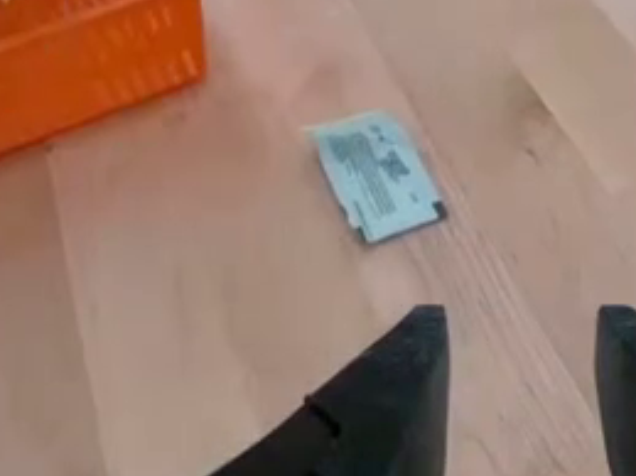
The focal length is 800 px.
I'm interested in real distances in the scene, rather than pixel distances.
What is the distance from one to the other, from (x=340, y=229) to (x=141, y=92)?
10.5cm

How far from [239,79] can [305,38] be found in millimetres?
35

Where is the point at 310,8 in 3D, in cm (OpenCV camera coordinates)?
(-0.2, -10.3, 35.8)

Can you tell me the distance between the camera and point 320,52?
0.342m

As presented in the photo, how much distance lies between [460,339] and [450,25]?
0.149 metres

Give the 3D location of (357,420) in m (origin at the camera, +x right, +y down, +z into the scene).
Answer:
(0.004, 0.016, 0.072)

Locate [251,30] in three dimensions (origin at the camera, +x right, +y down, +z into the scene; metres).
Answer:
(-0.028, -0.092, 0.356)

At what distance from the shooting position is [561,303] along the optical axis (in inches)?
10.07

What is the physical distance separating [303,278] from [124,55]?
0.111 meters

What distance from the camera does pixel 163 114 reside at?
336 millimetres

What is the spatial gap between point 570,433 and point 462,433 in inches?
1.27

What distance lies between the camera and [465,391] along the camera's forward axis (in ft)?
0.808

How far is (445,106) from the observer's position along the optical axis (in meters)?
0.313

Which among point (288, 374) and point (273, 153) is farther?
point (273, 153)

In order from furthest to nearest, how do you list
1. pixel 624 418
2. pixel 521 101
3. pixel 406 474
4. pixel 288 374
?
pixel 521 101 > pixel 288 374 > pixel 624 418 > pixel 406 474

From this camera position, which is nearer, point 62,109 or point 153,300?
point 153,300

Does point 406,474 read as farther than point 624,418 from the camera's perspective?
No

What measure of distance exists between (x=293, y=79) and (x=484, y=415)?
0.538 ft

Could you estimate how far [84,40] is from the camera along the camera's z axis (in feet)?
0.977

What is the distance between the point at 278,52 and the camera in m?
0.346

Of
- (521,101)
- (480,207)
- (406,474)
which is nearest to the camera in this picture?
(406,474)

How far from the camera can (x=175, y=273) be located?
292mm

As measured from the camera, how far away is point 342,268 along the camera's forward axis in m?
0.280
